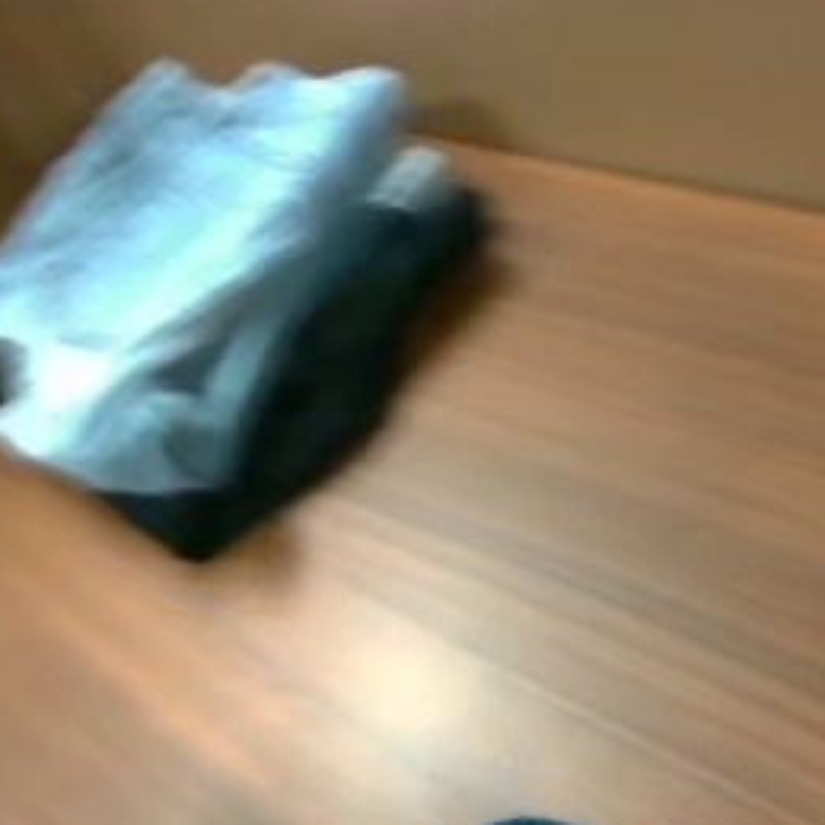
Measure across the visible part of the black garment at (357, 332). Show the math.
Actual span: about 24.6 cm
Opposite edges: (163, 541), (480, 201)
Apparent span = sqrt((480 - 163)^2 + (541 - 201)^2) = 465 px
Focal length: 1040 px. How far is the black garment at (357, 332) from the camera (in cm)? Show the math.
Depth = focal length * actual span / apparent span = 1040 * 24.6 / 465 = 55.0 cm
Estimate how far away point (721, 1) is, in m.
0.440
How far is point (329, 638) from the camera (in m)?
0.460
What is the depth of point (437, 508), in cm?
48.1
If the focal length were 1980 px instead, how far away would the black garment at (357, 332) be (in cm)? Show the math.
Depth = focal length * actual span / apparent span = 1980 * 24.6 / 465 = 104.7 cm
